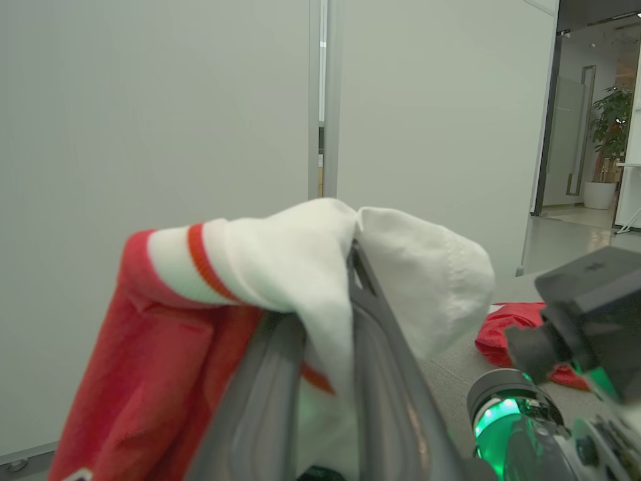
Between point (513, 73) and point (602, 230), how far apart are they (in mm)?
3351

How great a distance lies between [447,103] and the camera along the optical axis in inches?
39.05

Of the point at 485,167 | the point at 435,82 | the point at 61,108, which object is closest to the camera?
the point at 61,108

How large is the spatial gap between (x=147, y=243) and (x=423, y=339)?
8.2 centimetres

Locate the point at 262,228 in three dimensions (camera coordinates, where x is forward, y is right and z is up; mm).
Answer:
(73, -13, 3)

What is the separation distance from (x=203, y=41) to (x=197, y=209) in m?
0.34

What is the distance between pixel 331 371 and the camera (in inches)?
2.80

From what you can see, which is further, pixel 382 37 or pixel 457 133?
pixel 457 133

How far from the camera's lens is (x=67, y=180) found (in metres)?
0.58

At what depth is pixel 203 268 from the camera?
0.07m

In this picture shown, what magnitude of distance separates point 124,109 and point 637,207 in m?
4.43

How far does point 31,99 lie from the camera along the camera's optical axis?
0.52 metres

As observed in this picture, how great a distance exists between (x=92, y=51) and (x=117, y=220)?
0.31 metres

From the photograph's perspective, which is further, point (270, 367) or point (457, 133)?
point (457, 133)

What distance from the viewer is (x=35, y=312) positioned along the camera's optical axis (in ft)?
1.96

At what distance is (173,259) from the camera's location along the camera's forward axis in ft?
0.22

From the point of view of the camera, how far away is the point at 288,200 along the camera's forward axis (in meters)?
0.80

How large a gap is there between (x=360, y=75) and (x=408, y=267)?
85.1cm

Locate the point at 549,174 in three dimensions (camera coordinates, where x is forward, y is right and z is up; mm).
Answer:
(4210, 2990, 869)

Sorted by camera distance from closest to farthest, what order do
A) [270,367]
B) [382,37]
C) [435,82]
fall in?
[270,367]
[382,37]
[435,82]

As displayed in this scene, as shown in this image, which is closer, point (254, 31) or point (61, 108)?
point (61, 108)

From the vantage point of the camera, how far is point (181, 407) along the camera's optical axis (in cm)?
7.7

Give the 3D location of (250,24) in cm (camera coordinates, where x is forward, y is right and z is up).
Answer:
(67.2, -14.8, 46.0)
